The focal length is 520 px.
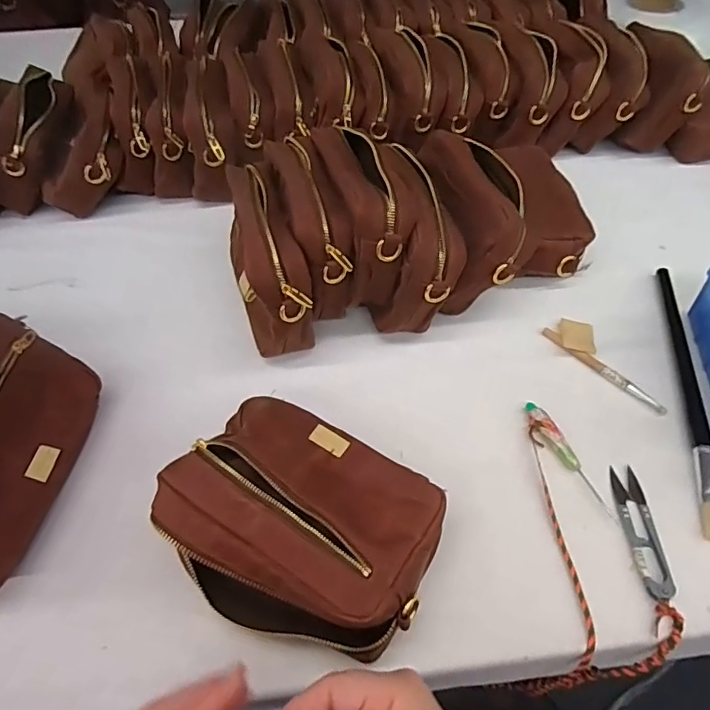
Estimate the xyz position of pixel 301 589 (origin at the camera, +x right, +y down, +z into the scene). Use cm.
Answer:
(-3.2, 14.1, 30.9)

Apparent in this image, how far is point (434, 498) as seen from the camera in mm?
363

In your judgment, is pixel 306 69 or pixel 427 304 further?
pixel 306 69

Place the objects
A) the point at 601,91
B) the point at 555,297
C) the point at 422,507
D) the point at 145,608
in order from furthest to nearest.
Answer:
1. the point at 601,91
2. the point at 555,297
3. the point at 145,608
4. the point at 422,507

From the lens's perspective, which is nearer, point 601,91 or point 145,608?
point 145,608

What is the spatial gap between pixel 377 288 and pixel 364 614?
284 mm

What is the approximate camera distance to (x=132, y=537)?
0.42 meters

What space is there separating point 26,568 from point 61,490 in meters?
0.06

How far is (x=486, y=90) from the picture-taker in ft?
2.21

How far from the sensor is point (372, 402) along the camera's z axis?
1.581 feet

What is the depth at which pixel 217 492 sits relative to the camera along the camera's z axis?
0.33 meters

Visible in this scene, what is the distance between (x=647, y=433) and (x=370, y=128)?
1.548ft

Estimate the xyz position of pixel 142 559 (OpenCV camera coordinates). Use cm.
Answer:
(-17.4, 16.7, 42.1)

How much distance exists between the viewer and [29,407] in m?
0.40

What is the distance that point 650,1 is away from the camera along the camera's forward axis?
108.1cm

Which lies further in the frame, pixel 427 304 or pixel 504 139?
pixel 504 139

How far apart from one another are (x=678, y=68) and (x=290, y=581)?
0.78 meters

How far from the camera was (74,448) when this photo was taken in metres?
0.44

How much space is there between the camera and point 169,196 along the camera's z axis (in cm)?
70.3

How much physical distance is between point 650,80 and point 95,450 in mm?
802

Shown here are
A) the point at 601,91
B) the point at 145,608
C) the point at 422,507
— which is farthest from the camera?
the point at 601,91

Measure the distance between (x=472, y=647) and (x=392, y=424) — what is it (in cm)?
18.4

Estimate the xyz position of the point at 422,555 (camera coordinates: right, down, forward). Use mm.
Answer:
(44, 132, 340)
